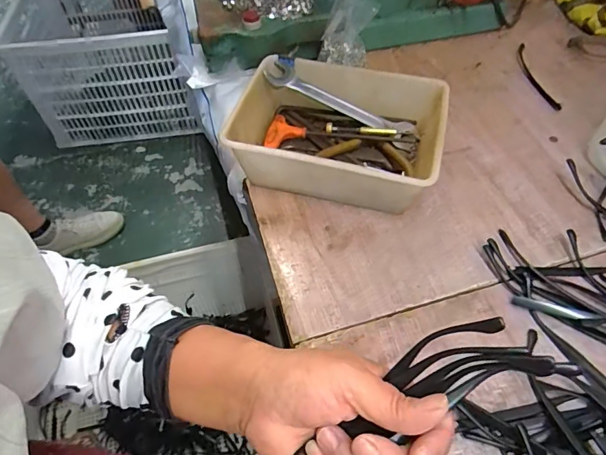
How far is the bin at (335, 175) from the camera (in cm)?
45.5
